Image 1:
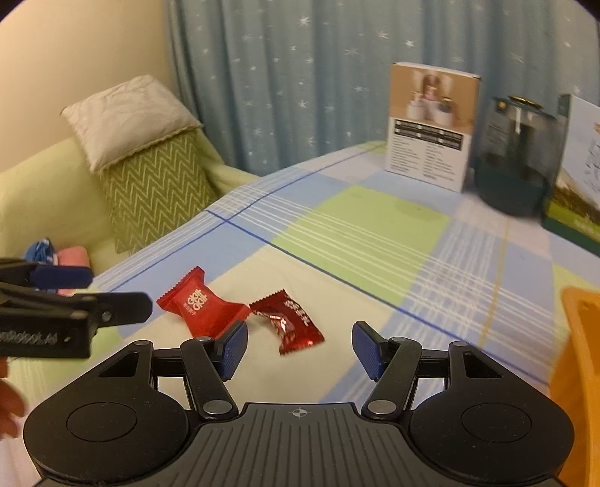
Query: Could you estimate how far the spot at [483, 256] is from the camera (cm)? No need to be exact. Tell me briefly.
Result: The camera depth at the spot at [483, 256] is 25 cm.
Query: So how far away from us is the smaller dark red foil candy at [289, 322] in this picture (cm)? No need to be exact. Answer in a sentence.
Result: The estimated depth of the smaller dark red foil candy at [289, 322] from the camera is 20 cm.
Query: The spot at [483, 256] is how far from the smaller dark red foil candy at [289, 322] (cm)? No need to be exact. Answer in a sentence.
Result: As the crow flies, the smaller dark red foil candy at [289, 322] to the spot at [483, 256] is 22 cm.
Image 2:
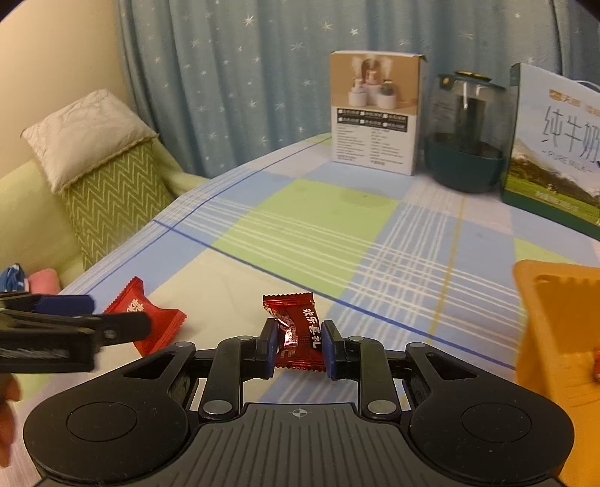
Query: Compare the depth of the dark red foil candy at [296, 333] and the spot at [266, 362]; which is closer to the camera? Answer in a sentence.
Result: For the dark red foil candy at [296, 333] versus the spot at [266, 362], closer to the camera is the spot at [266, 362].
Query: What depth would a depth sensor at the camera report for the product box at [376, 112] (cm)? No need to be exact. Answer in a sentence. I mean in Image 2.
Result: In camera coordinates, the product box at [376, 112] has a depth of 35 cm.
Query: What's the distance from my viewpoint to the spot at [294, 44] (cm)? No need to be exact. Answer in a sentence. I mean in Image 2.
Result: The range from the camera to the spot at [294, 44] is 55 cm.
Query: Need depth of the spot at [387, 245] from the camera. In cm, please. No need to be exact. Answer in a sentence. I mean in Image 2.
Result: Seen from the camera, the spot at [387, 245] lies at a depth of 26 cm.
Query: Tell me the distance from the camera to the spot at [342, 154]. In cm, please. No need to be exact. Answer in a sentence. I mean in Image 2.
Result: The spot at [342, 154] has a depth from the camera of 42 cm.
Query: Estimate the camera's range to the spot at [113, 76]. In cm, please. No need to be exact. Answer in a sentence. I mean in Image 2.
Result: The distance between the camera and the spot at [113, 76] comes out to 89 cm.
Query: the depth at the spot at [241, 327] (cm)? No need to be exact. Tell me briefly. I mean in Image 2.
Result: The depth of the spot at [241, 327] is 20 cm.
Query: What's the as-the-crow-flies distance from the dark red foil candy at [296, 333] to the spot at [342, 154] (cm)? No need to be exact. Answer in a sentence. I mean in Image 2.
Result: The straight-line distance between the dark red foil candy at [296, 333] and the spot at [342, 154] is 35 cm.
